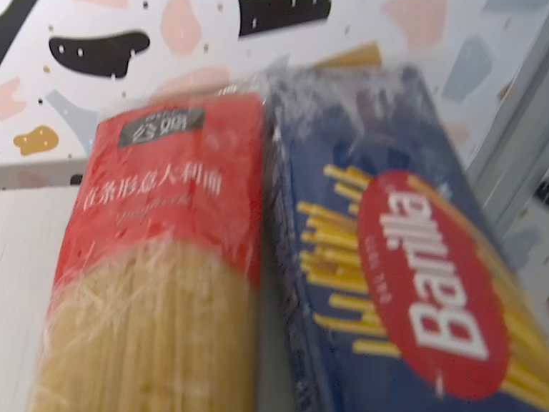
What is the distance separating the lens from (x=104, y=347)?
138mm

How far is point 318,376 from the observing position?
149 millimetres

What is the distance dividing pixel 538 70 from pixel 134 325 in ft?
1.041

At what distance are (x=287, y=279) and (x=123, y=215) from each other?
2.55 inches

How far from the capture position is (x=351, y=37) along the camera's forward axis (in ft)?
1.121

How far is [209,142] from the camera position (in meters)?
0.221

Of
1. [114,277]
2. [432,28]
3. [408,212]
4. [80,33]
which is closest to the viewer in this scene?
[114,277]

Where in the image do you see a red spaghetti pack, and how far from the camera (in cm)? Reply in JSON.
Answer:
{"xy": [139, 375], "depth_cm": 13.2}

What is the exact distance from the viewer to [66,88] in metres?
0.300

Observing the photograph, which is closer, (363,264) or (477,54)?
(363,264)

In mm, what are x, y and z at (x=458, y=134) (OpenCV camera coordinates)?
(118, -42, 414)

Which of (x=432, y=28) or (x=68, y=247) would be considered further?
(x=432, y=28)

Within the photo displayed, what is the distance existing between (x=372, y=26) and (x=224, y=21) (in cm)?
8.8

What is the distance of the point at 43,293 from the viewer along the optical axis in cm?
18.8

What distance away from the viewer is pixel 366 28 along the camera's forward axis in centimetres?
34.0

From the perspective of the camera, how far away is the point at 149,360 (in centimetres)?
13.7

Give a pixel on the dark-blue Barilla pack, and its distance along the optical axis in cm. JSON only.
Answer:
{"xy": [466, 411], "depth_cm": 13.3}

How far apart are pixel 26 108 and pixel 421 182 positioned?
23.8 cm

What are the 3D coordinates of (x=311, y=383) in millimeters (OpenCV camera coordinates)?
(10, 49, 150)
